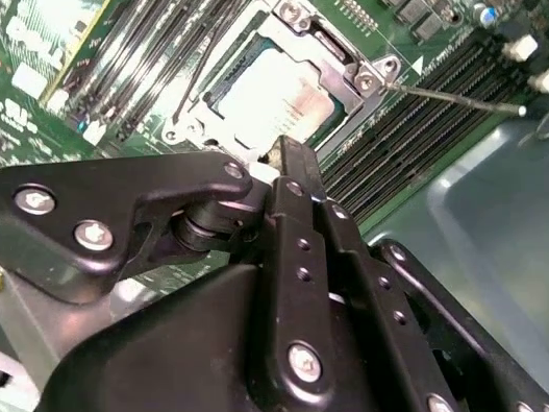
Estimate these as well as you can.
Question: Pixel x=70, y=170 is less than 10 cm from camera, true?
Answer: yep

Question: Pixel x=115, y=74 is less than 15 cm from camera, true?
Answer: nope

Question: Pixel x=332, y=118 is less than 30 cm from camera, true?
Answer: yep

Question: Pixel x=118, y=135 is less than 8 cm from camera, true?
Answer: nope

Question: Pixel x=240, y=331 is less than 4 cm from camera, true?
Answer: nope

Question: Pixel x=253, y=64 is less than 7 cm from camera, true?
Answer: nope

